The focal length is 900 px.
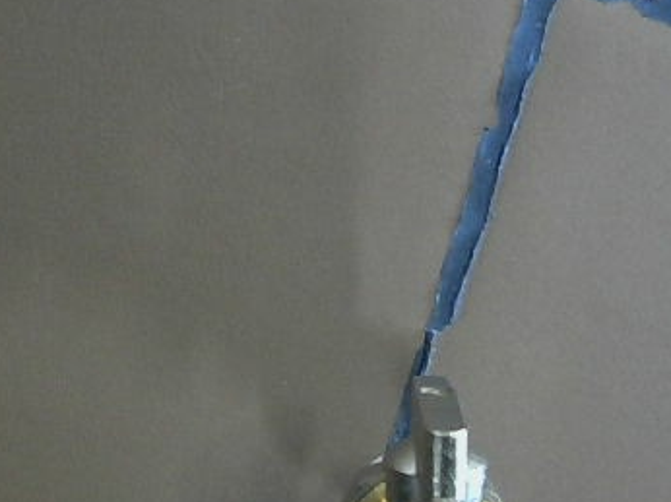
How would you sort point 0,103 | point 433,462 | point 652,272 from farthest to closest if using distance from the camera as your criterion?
point 652,272
point 0,103
point 433,462

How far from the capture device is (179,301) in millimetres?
242

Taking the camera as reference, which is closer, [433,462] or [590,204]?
[433,462]

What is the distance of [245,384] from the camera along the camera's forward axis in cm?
24.6

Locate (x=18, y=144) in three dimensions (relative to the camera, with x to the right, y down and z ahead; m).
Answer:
(-0.081, -0.027, 0.235)

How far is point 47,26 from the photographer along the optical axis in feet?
0.77

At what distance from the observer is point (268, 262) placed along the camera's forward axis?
0.800 ft

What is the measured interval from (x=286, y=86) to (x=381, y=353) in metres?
0.08

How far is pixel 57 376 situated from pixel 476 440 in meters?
0.12

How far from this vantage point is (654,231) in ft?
0.83

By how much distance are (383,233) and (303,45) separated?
0.179 feet

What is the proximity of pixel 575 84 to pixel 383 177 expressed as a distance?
0.06 m

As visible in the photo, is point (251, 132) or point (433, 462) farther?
point (251, 132)

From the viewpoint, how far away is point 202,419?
245 mm

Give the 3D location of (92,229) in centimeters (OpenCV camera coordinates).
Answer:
(-6.3, -0.6, 23.9)

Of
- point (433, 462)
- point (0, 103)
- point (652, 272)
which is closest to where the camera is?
point (433, 462)

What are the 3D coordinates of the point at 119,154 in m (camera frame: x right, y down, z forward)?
(-0.056, -0.025, 0.238)

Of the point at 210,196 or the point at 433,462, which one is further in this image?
the point at 210,196

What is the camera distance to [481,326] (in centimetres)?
25.1

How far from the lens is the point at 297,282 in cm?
24.5

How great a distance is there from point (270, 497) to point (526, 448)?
0.241 ft

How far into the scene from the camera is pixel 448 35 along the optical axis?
24.4 cm

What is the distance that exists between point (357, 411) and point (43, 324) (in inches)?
3.41
